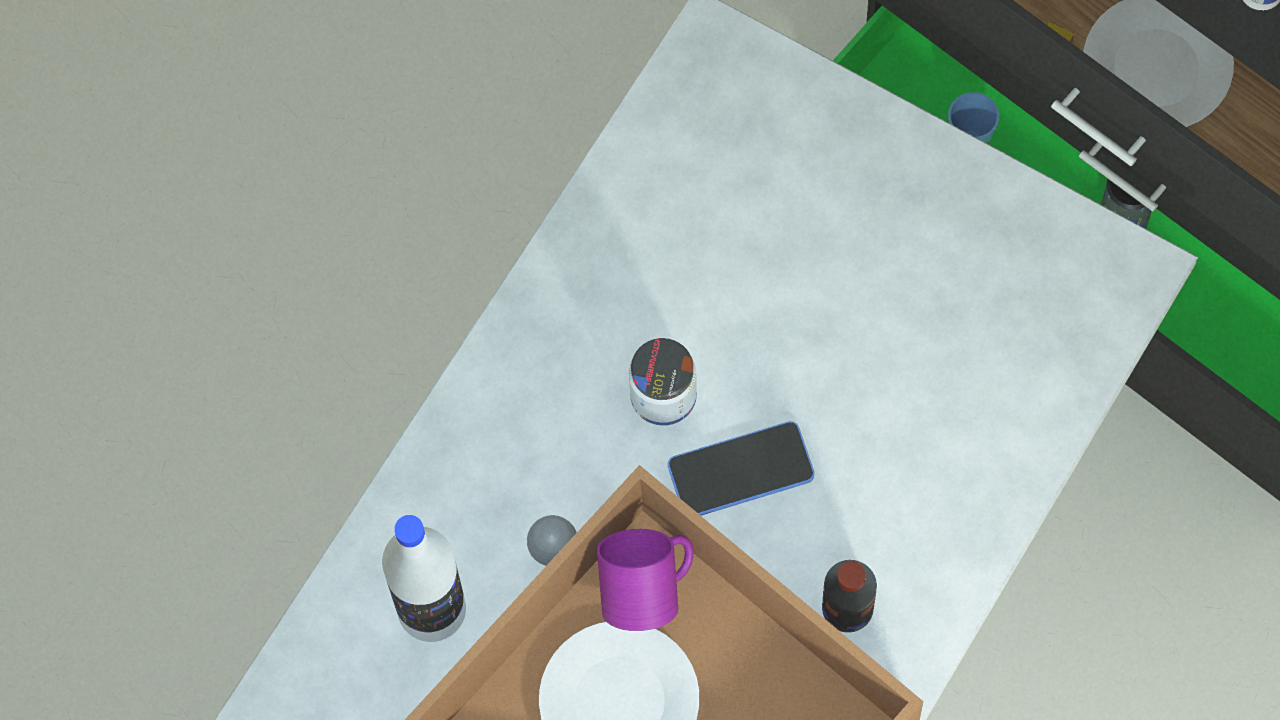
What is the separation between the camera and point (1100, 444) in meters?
4.80

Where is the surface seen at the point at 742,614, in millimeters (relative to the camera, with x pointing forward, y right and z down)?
(3927, 113, 280)

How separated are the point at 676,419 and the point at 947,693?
2.860ft

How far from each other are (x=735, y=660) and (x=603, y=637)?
0.15m

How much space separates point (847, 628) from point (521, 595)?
366 mm

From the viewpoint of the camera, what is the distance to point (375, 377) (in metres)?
4.86

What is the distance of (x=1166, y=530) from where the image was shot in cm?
475.8

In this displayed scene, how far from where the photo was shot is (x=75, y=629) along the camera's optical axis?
4.75 m

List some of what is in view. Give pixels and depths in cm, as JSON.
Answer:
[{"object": "mug", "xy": [640, 578], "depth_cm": 383.4}, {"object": "bottle", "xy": [423, 581], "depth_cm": 373.7}]

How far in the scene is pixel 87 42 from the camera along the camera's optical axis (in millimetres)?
5036

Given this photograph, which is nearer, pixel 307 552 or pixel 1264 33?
pixel 1264 33

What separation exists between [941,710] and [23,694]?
1.21 metres

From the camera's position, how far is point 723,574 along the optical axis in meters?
3.93

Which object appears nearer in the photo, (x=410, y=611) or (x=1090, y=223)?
(x=410, y=611)

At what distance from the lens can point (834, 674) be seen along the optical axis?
3902mm

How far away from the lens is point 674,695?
3889 mm

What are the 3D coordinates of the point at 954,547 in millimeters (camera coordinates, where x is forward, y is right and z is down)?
(3951, 348, 207)
